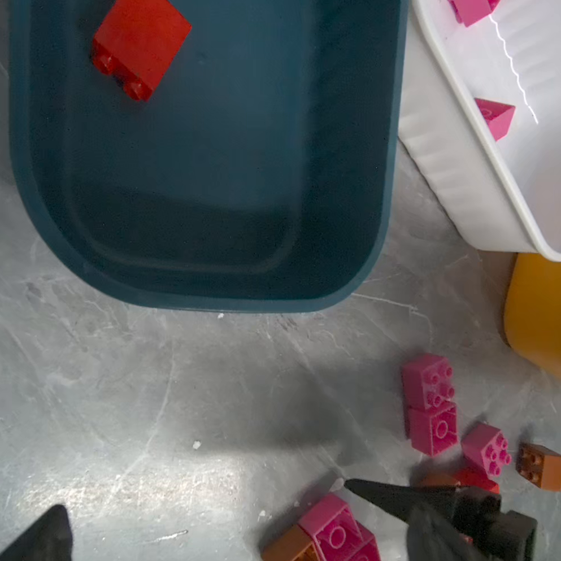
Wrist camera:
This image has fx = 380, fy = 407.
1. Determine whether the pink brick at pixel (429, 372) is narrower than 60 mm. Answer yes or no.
Yes
